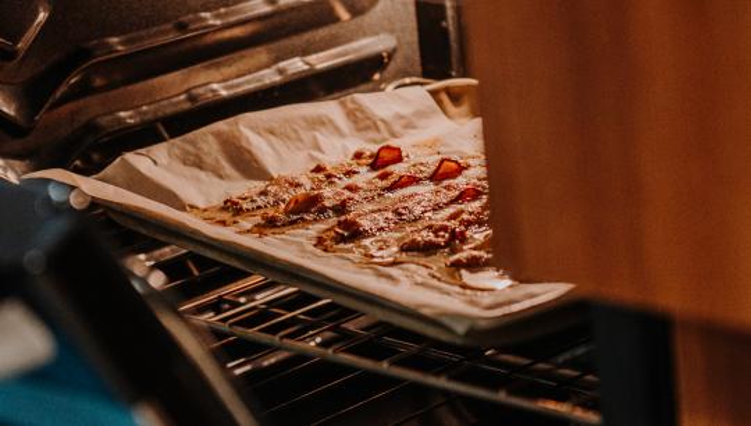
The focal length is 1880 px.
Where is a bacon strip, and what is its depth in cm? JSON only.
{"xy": [351, 196], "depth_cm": 124.9}
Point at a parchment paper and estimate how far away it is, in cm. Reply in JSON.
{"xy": [296, 151], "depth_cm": 134.3}
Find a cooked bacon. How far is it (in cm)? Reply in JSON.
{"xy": [391, 213], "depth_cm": 120.9}
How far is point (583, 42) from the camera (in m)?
0.756
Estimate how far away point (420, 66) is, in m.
1.460
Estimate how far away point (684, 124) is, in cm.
73.8
